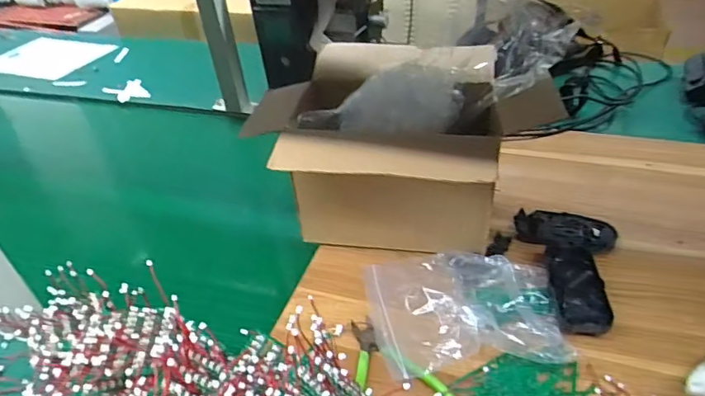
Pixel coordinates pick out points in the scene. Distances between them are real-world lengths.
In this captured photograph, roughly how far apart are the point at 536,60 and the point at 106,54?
1143mm

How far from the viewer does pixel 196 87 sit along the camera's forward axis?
1110 mm

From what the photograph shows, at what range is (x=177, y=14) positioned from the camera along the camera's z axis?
1.334 metres

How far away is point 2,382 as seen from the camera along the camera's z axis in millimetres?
553

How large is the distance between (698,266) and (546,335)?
0.687 feet

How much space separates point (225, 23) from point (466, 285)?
0.641 m

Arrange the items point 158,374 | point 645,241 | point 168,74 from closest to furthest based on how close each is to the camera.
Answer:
point 158,374, point 645,241, point 168,74

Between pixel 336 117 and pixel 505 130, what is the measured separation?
181mm

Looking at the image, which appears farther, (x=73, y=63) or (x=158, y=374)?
(x=73, y=63)

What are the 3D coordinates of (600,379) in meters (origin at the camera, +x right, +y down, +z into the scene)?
(0.234, 0.171, 0.473)

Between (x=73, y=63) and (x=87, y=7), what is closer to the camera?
(x=73, y=63)

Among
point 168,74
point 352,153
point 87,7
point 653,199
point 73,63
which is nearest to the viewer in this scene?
point 352,153

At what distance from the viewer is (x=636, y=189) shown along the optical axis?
2.193 ft

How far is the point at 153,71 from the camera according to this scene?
3.960ft

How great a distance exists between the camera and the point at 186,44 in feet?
4.537

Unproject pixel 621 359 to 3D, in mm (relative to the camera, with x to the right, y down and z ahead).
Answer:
(266, 160, 496)

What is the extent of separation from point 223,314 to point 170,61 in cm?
64.5

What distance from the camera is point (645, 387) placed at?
0.468 meters

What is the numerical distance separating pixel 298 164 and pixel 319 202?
0.109 meters

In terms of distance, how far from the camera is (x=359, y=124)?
0.550m

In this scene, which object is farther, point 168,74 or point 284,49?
point 168,74

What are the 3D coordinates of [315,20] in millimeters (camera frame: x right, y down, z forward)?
(-65, -315, 887)

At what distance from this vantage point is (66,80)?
3.951ft
